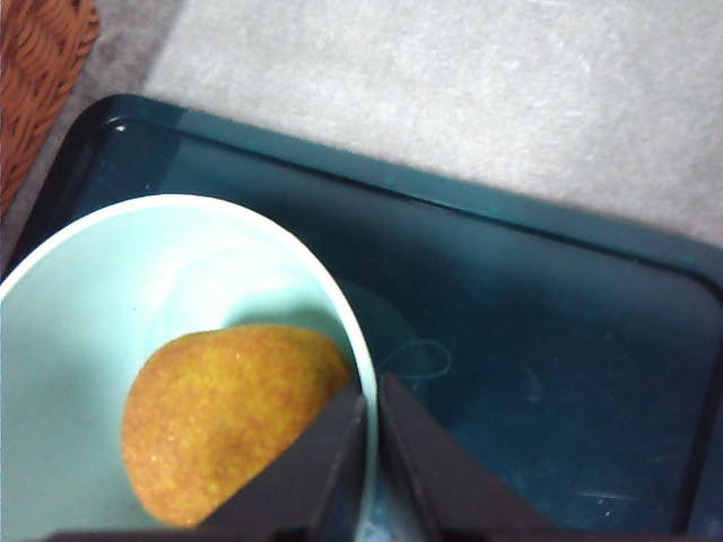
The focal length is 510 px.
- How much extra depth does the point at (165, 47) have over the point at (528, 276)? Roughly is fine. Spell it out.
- Five centimetres
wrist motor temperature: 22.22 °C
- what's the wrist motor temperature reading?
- 22.22 °c
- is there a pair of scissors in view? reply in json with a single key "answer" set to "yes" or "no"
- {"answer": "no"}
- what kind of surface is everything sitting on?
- a mottled grey surface
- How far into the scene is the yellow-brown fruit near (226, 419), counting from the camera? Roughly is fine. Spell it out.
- Twelve centimetres
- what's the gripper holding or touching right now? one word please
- bowl
